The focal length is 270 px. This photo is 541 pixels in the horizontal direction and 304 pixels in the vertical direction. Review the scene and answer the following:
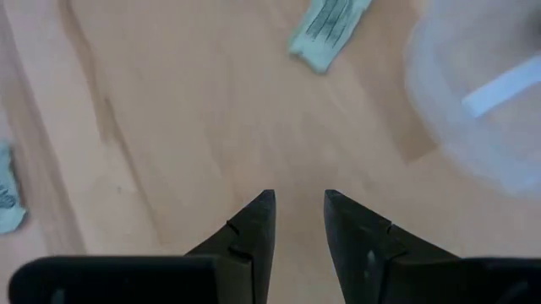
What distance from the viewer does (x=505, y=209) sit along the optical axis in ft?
0.42

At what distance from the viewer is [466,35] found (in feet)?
0.47

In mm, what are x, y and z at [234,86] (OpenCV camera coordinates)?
(-22, -39, 158)

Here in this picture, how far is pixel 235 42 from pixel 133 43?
0.219 ft

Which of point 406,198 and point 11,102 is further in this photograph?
point 11,102

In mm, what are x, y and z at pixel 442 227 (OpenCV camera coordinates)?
(83, 36, 133)

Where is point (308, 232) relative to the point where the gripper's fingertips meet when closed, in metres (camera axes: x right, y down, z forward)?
(0.008, 0.022, 0.033)

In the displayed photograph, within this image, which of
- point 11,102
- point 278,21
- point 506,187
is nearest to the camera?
point 506,187

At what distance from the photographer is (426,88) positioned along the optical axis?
5.58 inches

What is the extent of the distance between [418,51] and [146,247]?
184 millimetres

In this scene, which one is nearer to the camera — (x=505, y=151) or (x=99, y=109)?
(x=505, y=151)

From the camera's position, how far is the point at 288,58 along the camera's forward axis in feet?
0.51

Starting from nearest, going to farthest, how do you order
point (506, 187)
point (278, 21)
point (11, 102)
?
point (506, 187) < point (278, 21) < point (11, 102)

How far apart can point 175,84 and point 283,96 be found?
0.07 metres

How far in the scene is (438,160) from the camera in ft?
0.45

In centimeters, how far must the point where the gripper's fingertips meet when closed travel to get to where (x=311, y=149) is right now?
4.5

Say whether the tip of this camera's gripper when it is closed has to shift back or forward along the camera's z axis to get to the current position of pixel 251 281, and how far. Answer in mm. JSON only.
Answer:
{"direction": "back", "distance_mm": 53}

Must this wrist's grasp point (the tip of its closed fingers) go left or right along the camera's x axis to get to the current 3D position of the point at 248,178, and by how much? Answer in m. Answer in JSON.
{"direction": "left", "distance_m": 0.024}

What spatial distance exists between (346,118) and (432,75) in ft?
0.16

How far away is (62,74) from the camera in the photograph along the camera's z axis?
177mm

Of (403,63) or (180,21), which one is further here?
(180,21)

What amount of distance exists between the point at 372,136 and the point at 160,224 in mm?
126

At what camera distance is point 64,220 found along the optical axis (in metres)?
0.16

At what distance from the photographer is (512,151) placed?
0.429 feet

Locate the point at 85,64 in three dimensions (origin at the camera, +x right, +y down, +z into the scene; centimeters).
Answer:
(-12.1, -5.8, 17.6)

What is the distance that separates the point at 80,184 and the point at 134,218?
42 mm

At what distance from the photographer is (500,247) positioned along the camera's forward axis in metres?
0.13
